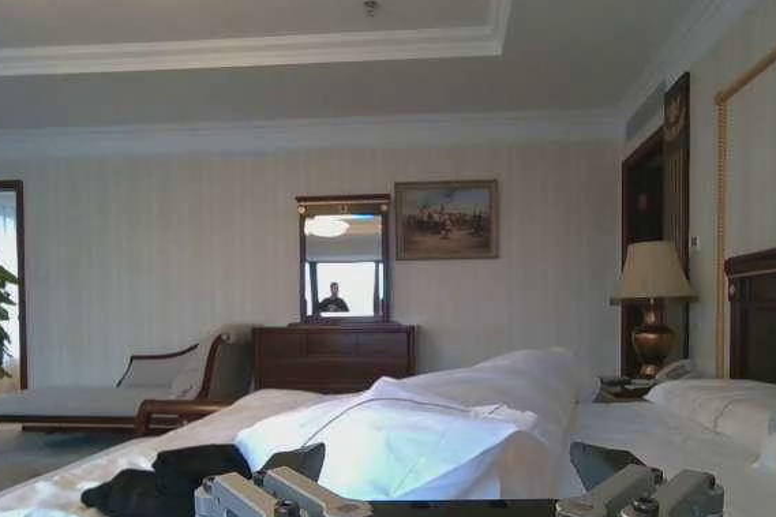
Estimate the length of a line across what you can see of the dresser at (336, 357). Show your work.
True span ≈ 114.9 cm
Edges: (253, 360), (414, 356)
Span in the image = √((414 - 253)² + (360 - 356)²) = 161 px
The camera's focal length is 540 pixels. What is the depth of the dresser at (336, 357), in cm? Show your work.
Distance from the camera = focal length × true span / span in the image = 540 × 114.9 / 161 = 385.4 cm
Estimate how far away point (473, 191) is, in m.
4.135
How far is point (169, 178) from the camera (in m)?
4.286
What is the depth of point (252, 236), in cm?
425.9
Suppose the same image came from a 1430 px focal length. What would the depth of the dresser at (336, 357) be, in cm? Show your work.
Distance from the camera = focal length × true span / span in the image = 1430 × 114.9 / 161 = 1020.5 cm
